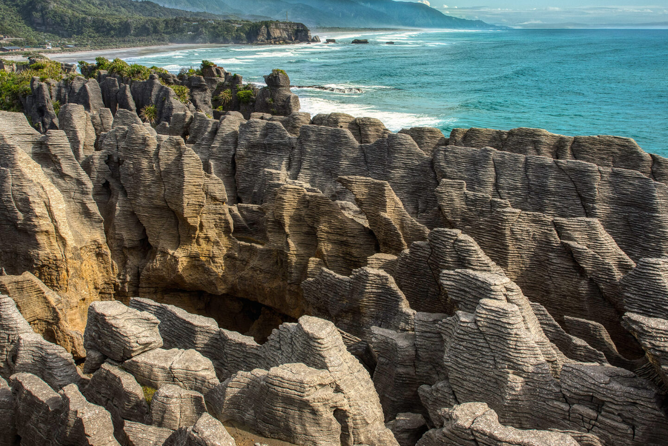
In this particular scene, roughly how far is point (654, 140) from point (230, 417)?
68348 millimetres

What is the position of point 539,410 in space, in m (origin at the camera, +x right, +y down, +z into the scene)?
(3.27, 2.97, 8.80)

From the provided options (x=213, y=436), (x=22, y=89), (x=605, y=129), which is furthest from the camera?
(x=605, y=129)

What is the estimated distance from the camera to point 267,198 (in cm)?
1662

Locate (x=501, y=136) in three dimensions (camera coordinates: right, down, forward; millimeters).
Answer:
(5207, -2715, 16865)

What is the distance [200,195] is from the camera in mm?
15101

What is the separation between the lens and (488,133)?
16994mm

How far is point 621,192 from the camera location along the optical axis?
13856 mm

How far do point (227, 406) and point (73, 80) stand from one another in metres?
36.9

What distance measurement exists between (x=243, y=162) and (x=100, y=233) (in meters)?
5.12

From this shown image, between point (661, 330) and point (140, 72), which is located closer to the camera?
point (661, 330)

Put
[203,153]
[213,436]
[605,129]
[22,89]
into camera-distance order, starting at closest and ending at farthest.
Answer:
[213,436] → [203,153] → [22,89] → [605,129]

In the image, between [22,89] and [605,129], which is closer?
[22,89]

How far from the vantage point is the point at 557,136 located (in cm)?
1629

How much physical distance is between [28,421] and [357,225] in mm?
8397

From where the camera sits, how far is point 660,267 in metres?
10.3

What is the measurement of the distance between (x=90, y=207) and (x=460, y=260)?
35.0 feet

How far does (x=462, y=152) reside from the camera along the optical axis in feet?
50.1

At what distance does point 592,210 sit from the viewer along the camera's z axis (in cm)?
1383

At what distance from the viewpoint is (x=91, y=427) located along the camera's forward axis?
8600mm

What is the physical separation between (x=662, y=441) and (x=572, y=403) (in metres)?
1.27

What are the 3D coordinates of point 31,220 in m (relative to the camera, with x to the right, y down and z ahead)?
(-7.74, -0.07, 13.70)

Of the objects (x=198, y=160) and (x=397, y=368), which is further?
(x=198, y=160)
